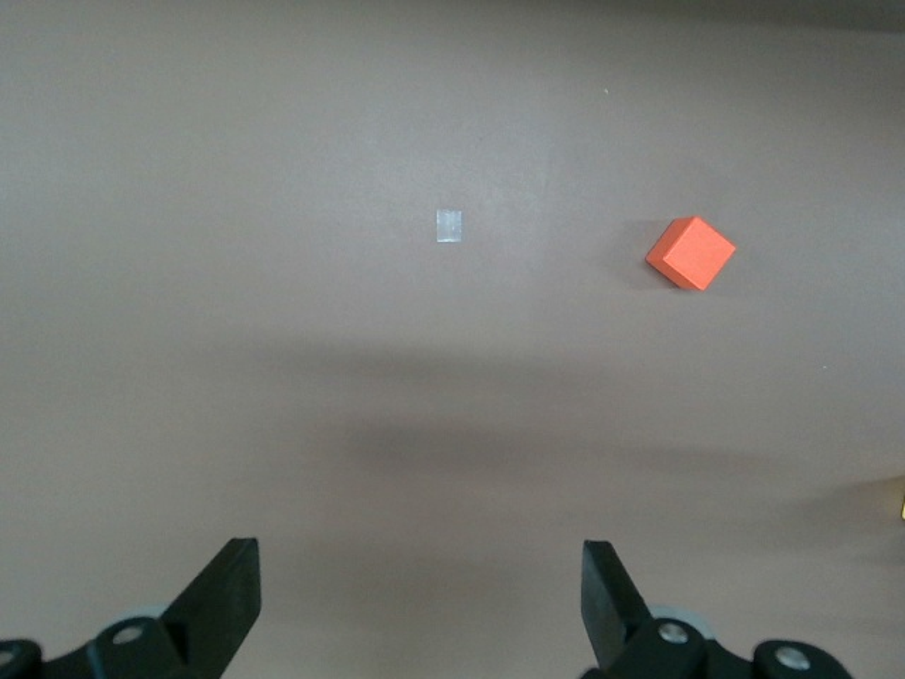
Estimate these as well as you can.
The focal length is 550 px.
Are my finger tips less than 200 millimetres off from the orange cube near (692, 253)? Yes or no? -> no
